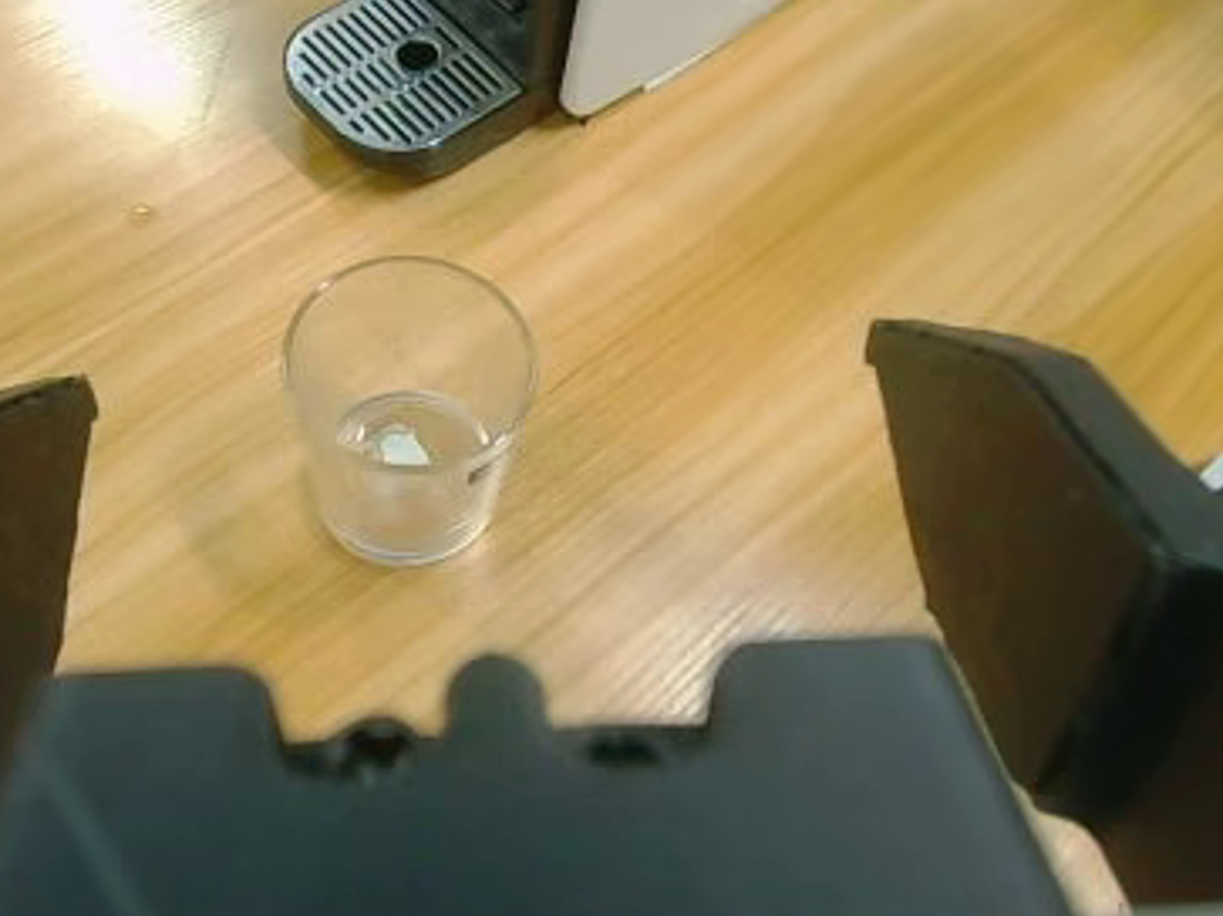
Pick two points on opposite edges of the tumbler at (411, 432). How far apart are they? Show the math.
Real span ≈ 10.0 cm
Opposite edges: (411, 257), (411, 564)
Span in the image = 564 - 257 = 307 px
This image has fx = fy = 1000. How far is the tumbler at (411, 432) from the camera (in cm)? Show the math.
Distance from the camera = focal length · real span / span in the image = 1000 · 10.0 / 307 = 32.6 cm
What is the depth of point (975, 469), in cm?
9.7
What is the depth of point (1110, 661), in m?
0.077
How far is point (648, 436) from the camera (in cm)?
37.1
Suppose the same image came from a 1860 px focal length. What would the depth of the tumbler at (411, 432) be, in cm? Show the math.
Distance from the camera = focal length · real span / span in the image = 1860 · 10.0 / 307 = 60.6 cm
